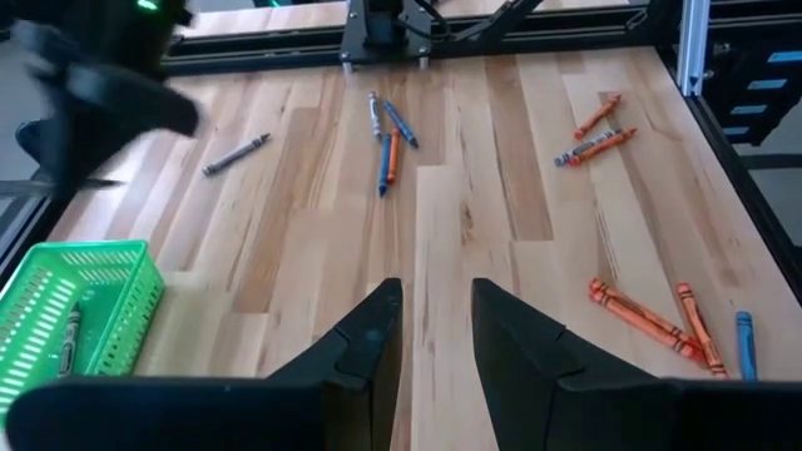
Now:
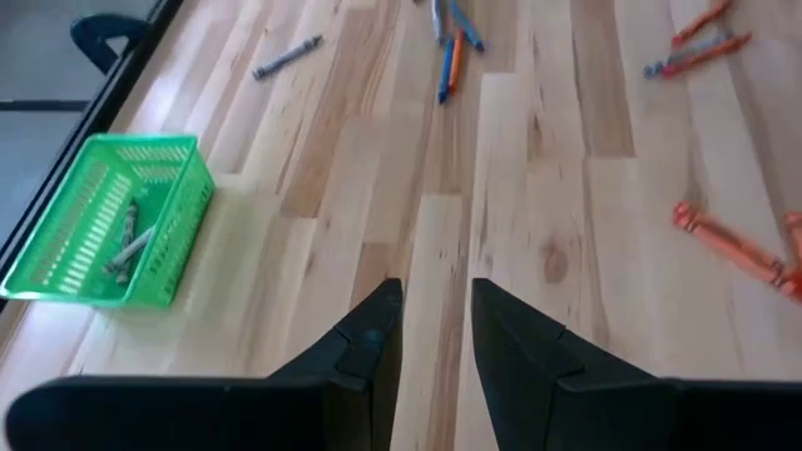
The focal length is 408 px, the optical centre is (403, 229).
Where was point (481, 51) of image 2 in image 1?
[415, 146]
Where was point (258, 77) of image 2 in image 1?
[208, 174]
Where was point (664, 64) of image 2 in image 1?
[570, 155]
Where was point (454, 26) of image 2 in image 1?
[390, 124]
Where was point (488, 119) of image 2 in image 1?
[424, 209]
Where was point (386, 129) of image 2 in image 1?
[332, 222]
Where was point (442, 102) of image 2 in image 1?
[383, 194]
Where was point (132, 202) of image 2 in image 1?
[75, 307]
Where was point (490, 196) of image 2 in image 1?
[430, 282]
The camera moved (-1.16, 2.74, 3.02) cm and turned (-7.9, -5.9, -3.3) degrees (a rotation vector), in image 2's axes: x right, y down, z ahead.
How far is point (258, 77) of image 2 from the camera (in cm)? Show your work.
Same point in image 1: (208, 174)
Lens distortion: small
With the camera's turn undone = (208, 174) rotated by (7.9, 5.9, 3.3) degrees = (257, 109)
Shift in y = 109 − 77 = 32 px
Pixels from centre = 109 − 229 = -120 px
Depth = (focal length × move down − pixels from centre × move ahead) ÷ shift = (408 × 2.74 − (-120) × 3.02) ÷ 32 = (1117.92 − (-362.4)) ÷ 32 = 1480.32 ÷ 32 = 46.3 cm
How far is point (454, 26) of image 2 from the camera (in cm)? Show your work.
Same point in image 1: (390, 124)
Lens distortion: small
With the camera's turn undone = (390, 124) rotated by (7.9, 5.9, 3.3) degrees = (441, 62)
Shift in y = 62 − 26 = 36 px
Pixels from centre = 62 − 229 = -167 px
Depth = (focal length × move down − pixels from centre × move ahead) ÷ shift = (408 × 2.74 − (-167) × 3.02) ÷ 36 = (1117.92 − (-504.34)) ÷ 36 = 1622.26 ÷ 36 = 45.1 cm
